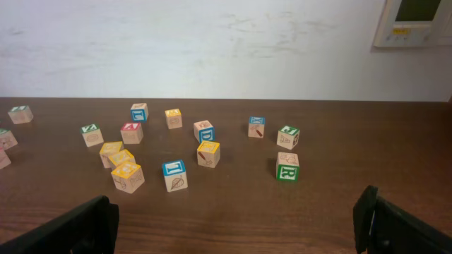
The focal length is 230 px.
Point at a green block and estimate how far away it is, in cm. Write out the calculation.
Location: (287, 172)
Endpoints: (277, 172), (298, 174)
Size in the image = √((298 − 277)² + (174 − 172)²) = 21 px
Physical size ≈ 3.1 cm
Distance from the camera = focal length × physical size / size in the image = 230 × 3.1 / 21 = 34.0 cm
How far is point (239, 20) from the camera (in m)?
0.531
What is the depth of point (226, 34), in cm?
54.8
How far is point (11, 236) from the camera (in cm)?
27.0
